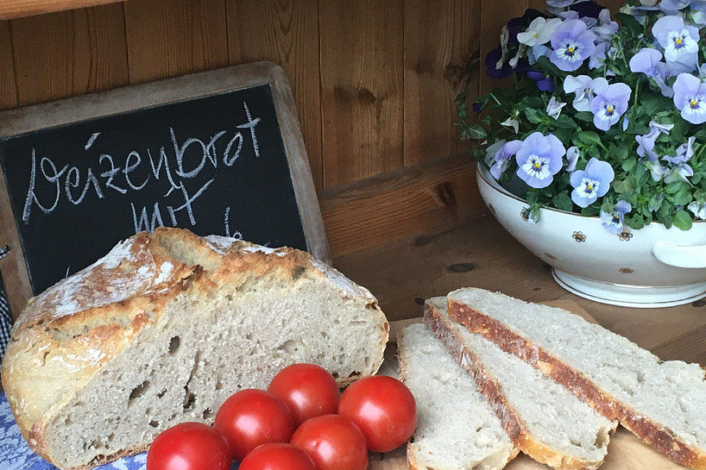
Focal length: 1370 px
Tell me the distance between the camera and the crusty bread loaf located at (175, 339).
a) 1228 millimeters
b) 308 millimeters
c) 775 millimeters
d) 489 millimeters
-> c
